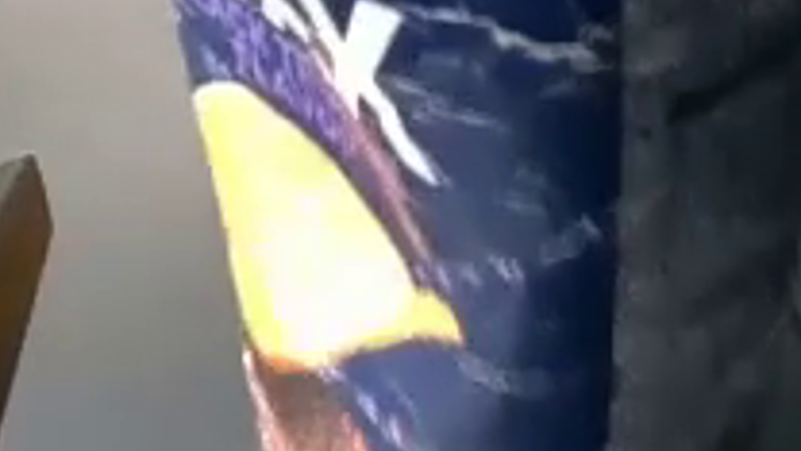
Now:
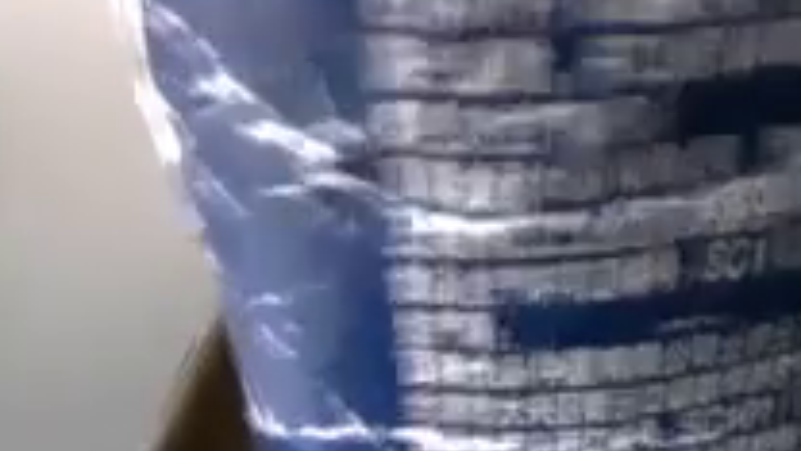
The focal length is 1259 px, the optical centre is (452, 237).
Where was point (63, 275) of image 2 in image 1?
out of view
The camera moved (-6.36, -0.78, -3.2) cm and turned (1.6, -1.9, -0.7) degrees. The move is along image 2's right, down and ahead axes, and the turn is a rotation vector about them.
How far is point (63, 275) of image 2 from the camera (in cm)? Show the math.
Same point in image 1: out of view, so can't triangulate
Depth ≈ 30.6 cm
